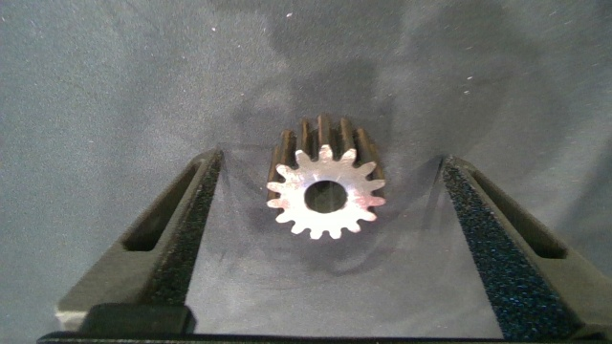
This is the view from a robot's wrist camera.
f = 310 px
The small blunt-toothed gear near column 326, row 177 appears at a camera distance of 10.3 centimetres.
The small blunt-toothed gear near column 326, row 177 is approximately 3.9 centimetres in width.
